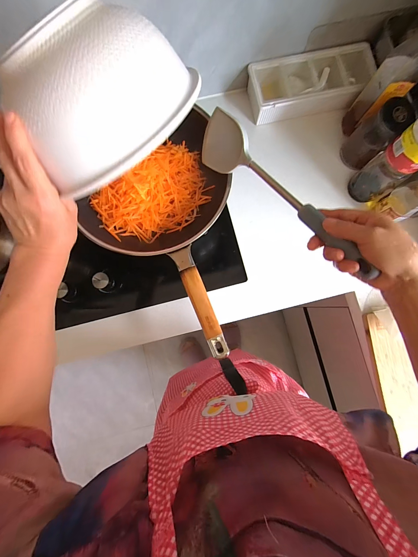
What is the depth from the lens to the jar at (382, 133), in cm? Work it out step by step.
Opposite edges: (343, 163), (411, 103)
Real size across the line of sight ≈ 22.1 cm
Size in pixels = √((411 − 343)² + (163 − 103)²) = 91 px
Focal length ≈ 240 px
Depth = focal length × real size / size in pixels = 240 × 22.1 / 91 = 58.3 cm
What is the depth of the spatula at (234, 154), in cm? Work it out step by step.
Opposite edges: (212, 112), (371, 279)
Real size across the line of sight ≈ 34.3 cm
Size in pixels = √((371 − 212)² + (279 − 112)²) = 231 px
Depth = focal length × real size / size in pixels = 240 × 34.3 / 231 = 35.6 cm
